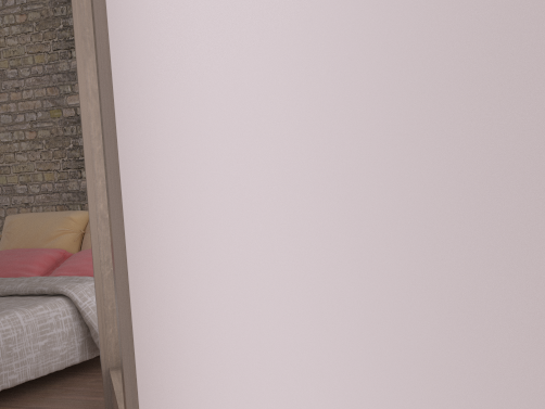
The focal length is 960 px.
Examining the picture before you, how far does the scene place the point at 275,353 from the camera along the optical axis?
26.6 inches

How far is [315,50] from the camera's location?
0.50 metres

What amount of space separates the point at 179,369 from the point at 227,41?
67 cm

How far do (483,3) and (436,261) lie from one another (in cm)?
10

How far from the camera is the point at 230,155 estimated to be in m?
0.78

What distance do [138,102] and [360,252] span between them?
3.90ft

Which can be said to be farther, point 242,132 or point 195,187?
point 195,187

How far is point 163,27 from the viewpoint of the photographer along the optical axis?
45.7 inches

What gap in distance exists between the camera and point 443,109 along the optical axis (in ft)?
1.12

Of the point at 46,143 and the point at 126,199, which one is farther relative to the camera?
the point at 46,143

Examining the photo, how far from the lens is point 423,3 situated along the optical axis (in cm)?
35

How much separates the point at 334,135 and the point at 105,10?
73.2 inches

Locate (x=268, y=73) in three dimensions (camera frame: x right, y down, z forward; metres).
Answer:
(0.00, -0.08, 0.62)

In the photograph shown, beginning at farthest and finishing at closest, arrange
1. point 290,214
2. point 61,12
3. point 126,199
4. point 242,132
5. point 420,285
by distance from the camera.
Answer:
1. point 61,12
2. point 126,199
3. point 242,132
4. point 290,214
5. point 420,285

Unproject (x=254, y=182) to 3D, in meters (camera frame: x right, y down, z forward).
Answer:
(-0.01, -0.02, 0.69)

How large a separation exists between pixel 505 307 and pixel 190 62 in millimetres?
692

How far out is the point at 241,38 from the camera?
2.28 ft

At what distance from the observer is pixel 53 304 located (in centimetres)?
618

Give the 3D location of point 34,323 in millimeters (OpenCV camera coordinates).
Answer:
(-1453, 726, 5954)

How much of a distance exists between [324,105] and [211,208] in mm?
427

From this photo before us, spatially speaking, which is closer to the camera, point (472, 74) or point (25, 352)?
point (472, 74)

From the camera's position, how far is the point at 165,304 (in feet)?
4.71

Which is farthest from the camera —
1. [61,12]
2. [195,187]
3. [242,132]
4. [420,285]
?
[61,12]
